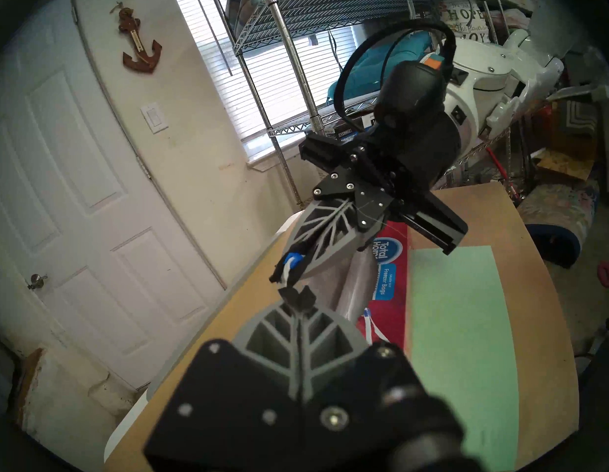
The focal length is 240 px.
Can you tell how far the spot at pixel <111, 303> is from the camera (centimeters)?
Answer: Approximately 103.9 centimeters.
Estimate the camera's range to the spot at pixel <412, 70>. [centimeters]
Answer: I'd estimate 12.6 centimeters.
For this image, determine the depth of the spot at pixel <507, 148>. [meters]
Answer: Approximately 1.239 meters.
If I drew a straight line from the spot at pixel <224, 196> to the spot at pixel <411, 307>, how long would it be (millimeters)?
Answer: I'd say 1005 millimeters.
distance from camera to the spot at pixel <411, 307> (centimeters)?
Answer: Close to 27.6 centimeters.
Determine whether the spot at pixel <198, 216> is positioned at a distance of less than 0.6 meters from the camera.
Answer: No
